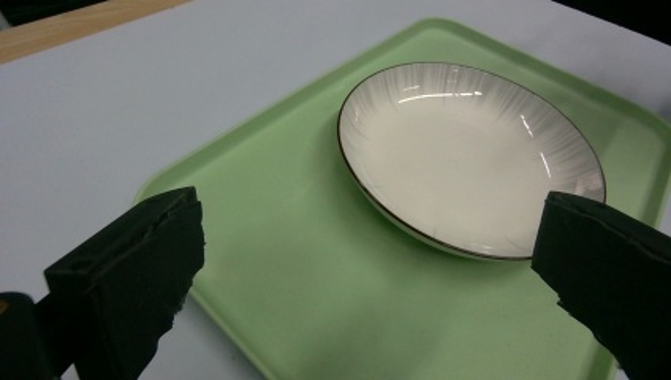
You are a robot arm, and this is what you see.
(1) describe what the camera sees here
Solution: A shallow white dish with a dark rim sits on a light green tray on a pale surface, with two dark gripper fingers in the foreground.
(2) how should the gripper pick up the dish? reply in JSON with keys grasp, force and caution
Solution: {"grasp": "pinch the rim from above, one finger inside and one outside", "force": "gentle but firm", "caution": "glossy surface may slip and could chip, so lift slowly and keep it level"}
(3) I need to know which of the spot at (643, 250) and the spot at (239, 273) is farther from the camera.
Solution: The spot at (239, 273)
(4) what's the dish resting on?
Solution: The dish is resting on the green tray.
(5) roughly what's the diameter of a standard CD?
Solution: About 12 cm
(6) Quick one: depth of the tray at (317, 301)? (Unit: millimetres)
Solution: About 192 millimeters
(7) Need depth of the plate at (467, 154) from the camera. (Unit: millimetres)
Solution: About 268 millimeters
